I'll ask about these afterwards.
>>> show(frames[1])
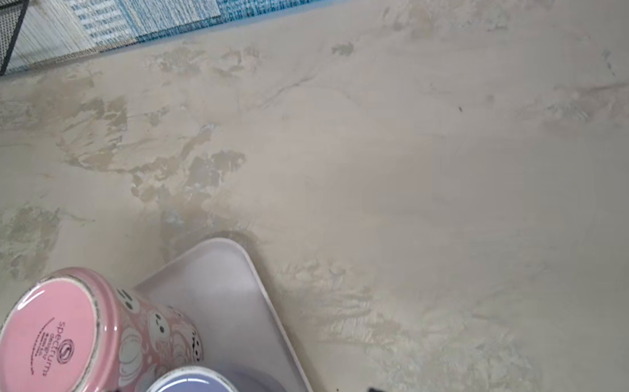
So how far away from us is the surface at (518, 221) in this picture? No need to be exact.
307 mm
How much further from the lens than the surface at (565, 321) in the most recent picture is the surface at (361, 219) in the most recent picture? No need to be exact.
49 mm
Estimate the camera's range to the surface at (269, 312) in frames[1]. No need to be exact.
297 mm
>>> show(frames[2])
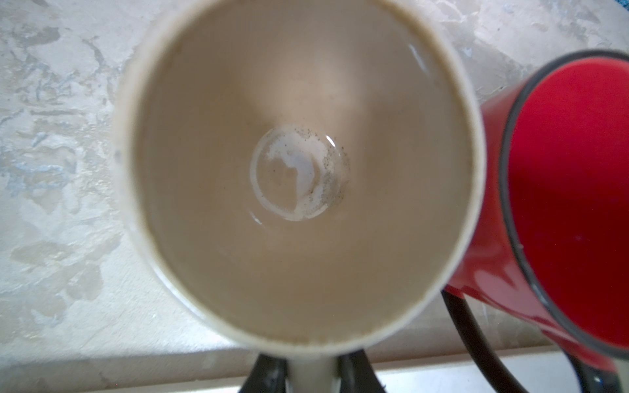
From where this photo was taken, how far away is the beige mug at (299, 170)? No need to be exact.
136 mm
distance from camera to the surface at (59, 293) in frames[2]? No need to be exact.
120 mm
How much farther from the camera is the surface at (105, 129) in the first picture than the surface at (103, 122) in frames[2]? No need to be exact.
292 mm
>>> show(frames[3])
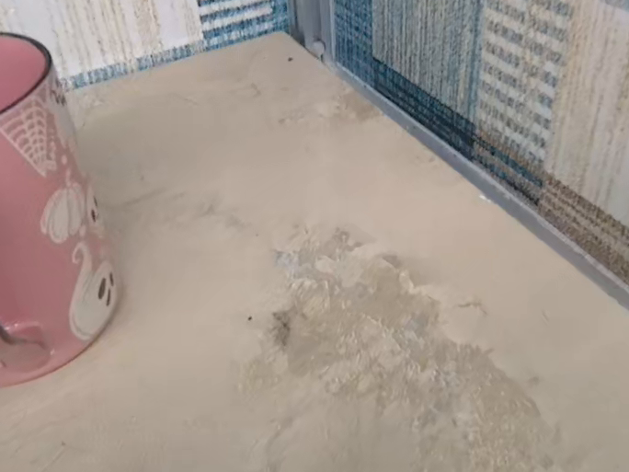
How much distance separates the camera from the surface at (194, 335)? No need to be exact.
294 mm
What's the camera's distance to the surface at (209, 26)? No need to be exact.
545 mm
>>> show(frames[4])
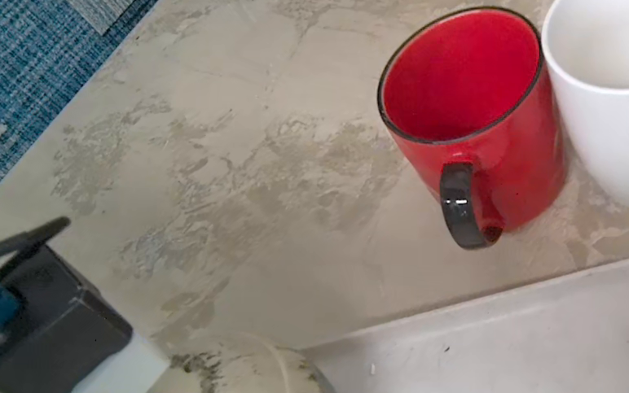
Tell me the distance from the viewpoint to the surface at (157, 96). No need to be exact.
593 mm
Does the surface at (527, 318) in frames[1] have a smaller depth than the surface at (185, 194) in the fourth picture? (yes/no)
yes
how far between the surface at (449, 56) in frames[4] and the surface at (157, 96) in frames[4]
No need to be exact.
354 mm
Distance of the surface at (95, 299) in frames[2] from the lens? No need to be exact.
122 mm
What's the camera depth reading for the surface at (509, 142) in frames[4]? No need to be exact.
246 mm
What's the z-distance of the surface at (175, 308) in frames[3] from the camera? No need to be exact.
307 mm
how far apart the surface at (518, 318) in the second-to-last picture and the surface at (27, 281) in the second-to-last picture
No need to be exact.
210 mm
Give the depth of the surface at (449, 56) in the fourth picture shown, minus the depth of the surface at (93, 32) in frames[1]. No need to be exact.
-187 mm
